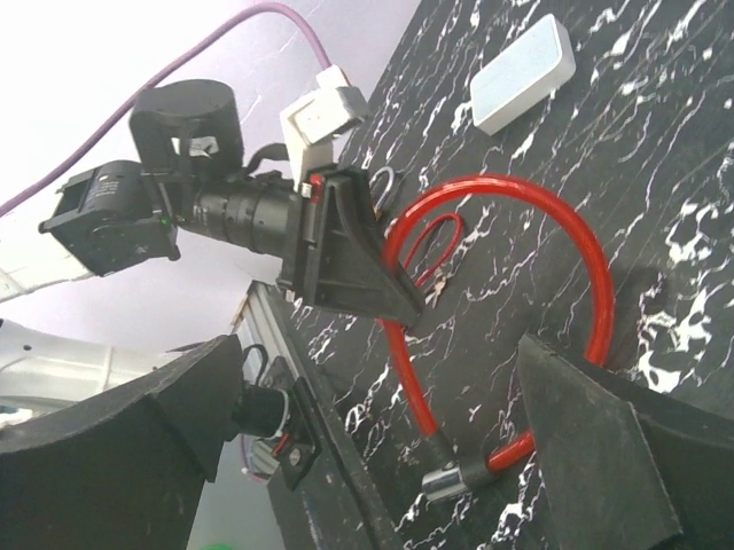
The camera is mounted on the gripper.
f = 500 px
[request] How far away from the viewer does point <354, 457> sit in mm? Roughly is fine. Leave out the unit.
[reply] 514
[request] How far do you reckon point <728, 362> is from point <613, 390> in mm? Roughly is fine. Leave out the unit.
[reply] 234
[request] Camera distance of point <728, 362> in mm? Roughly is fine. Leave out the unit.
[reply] 266
